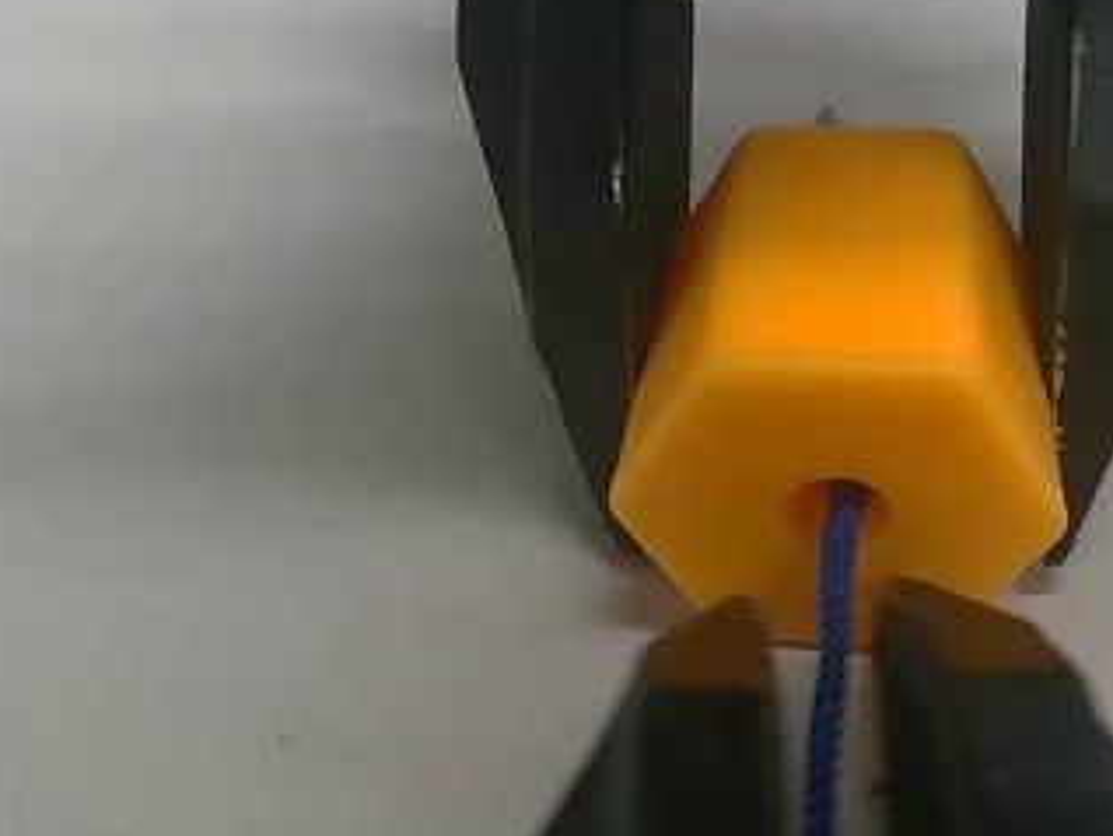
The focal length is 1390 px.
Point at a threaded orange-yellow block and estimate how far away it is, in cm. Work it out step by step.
Location: (848, 327)
Endpoints: (630, 415), (1029, 340)
Span in pixels = √((1029 − 630)² + (415 − 340)²) = 406 px
Actual span ≈ 2.9 cm
Distance from the camera = focal length × actual span / span in pixels = 1390 × 2.9 / 406 = 9.9 cm
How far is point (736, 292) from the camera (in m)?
0.096
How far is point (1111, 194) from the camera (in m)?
0.100
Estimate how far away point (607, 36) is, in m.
0.105
